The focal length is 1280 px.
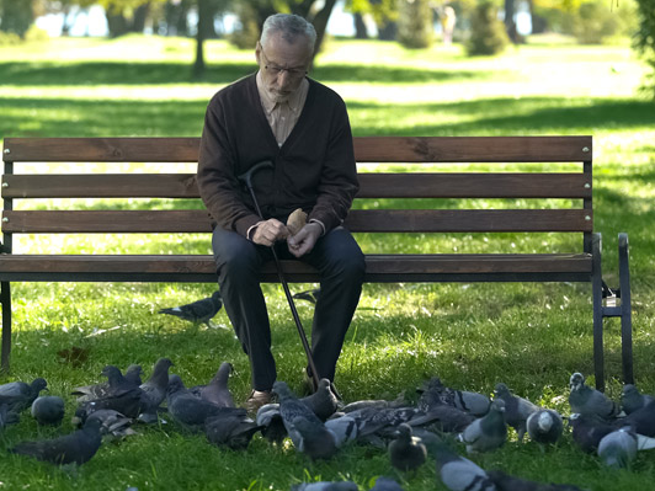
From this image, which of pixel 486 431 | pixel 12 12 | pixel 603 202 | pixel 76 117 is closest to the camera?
pixel 486 431

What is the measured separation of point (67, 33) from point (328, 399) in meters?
75.0

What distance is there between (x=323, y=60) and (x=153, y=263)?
37.0 metres

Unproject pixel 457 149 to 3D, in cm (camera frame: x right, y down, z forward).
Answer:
(62, -46, 616)

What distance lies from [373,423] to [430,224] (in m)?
1.51

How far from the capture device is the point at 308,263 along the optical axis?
18.2ft

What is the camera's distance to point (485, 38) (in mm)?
49417

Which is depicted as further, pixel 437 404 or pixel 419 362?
pixel 419 362

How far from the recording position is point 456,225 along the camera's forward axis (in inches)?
236

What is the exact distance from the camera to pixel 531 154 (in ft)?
20.0

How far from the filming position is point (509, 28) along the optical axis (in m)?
72.7

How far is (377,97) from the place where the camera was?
27802mm

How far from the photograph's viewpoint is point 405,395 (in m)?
5.60

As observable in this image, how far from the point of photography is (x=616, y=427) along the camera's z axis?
4606 mm

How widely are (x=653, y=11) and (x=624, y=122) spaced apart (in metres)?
2.94

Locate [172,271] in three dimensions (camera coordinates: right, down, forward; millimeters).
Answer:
(-668, 112, 5508)

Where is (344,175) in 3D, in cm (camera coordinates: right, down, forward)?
(7, -31, 566)

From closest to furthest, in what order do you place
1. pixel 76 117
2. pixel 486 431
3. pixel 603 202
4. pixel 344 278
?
pixel 486 431 → pixel 344 278 → pixel 603 202 → pixel 76 117

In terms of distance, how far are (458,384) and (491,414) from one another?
1326 millimetres

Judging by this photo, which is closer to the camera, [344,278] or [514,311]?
[344,278]

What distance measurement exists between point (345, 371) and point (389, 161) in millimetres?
1054

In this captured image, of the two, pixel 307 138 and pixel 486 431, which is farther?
pixel 307 138

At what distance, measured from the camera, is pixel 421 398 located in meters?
5.03
